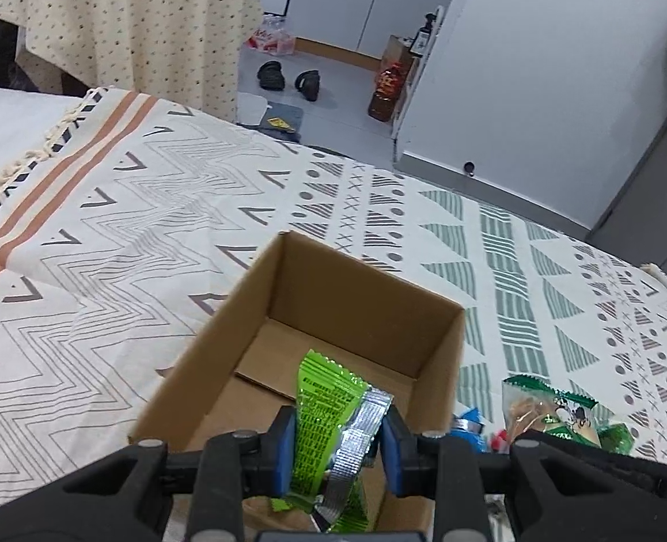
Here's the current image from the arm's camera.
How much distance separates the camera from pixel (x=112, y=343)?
32.7 cm.
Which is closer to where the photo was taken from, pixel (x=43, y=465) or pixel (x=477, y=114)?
Pixel (x=43, y=465).
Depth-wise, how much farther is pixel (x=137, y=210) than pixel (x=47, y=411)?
20.3 cm.
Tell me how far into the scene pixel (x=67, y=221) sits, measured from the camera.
42.8 cm.
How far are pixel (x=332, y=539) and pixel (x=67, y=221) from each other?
49.4 cm.
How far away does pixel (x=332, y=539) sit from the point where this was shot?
5.7 cm.
